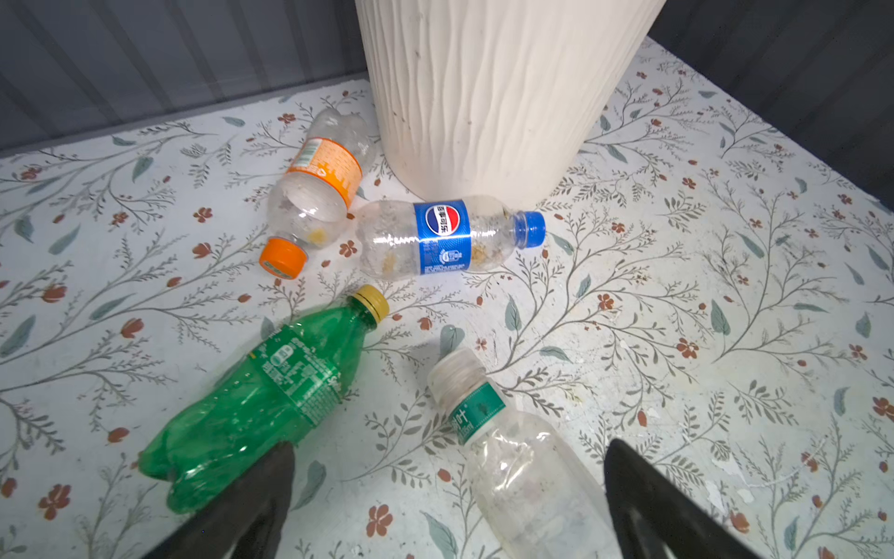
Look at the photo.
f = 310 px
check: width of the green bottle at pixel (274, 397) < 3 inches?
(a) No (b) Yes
b
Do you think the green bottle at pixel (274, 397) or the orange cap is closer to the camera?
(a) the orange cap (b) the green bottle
b
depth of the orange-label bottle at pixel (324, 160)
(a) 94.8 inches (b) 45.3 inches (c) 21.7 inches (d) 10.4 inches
d
